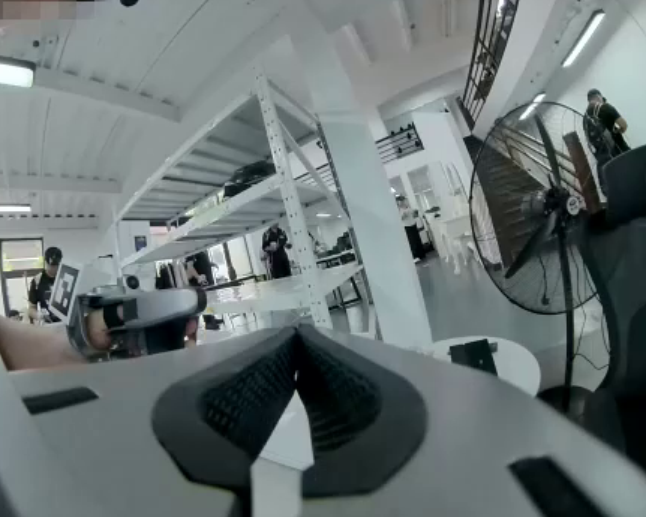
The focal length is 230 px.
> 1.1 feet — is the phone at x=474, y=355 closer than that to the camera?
Nope
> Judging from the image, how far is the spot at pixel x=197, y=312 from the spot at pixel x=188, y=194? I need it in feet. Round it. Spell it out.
Six feet
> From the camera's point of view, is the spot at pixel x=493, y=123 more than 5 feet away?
Yep
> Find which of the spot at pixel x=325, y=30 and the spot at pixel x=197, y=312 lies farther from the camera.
The spot at pixel x=325, y=30
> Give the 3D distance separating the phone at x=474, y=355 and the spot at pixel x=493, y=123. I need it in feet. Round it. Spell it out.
Seventeen feet
